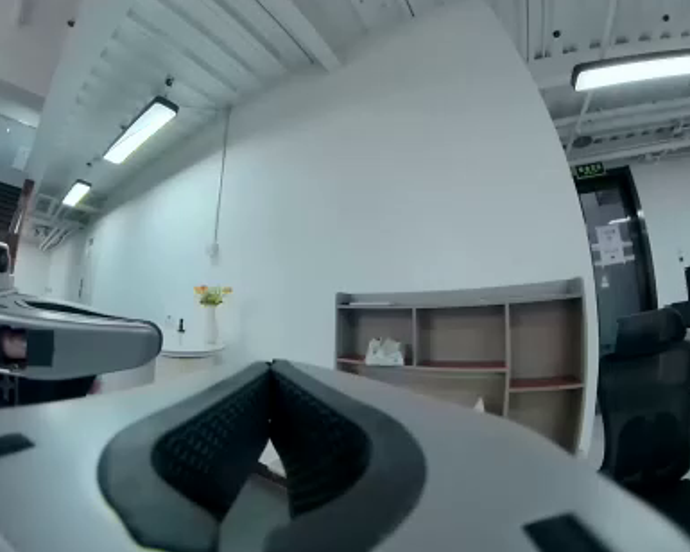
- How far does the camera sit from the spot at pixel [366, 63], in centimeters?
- 135.5 centimeters
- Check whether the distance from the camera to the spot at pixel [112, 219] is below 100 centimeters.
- No
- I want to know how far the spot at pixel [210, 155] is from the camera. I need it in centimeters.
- 195.5 centimeters
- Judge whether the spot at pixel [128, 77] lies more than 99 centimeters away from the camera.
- Yes
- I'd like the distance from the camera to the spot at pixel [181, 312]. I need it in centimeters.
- 185.5 centimeters
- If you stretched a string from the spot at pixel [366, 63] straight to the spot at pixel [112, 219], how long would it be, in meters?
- 4.002 meters
